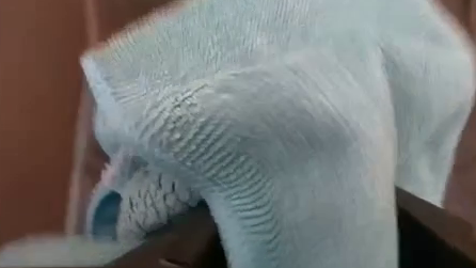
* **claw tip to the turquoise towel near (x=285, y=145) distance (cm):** 3.7
